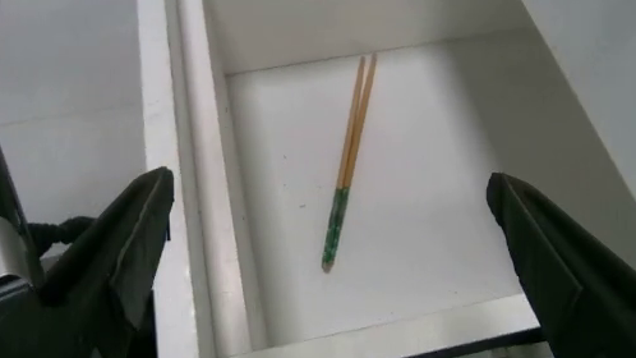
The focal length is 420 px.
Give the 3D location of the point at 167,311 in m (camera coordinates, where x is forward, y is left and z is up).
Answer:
(0.177, 0.065, -0.057)

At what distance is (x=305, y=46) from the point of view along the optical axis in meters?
0.43

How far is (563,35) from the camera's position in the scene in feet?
0.77

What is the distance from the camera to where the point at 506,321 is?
0.22m

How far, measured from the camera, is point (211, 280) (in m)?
0.22

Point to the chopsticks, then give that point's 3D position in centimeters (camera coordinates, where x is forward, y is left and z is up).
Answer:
(350,156), at (40.8, -3.1, 2.2)

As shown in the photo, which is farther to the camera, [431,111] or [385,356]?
[431,111]

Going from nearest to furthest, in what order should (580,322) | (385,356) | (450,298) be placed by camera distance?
(580,322) < (385,356) < (450,298)

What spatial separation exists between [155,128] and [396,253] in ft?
0.76

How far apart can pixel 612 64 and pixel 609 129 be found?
3.2cm

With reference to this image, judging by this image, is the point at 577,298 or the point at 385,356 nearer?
the point at 577,298

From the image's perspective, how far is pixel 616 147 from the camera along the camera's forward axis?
21.5cm

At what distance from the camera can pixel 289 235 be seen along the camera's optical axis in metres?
0.38

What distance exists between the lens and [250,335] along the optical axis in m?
0.22

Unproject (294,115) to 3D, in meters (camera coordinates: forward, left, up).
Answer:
(0.430, 0.024, 0.065)

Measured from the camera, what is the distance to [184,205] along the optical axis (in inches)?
7.92

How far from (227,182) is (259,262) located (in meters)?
0.13

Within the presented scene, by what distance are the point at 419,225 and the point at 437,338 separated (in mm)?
171
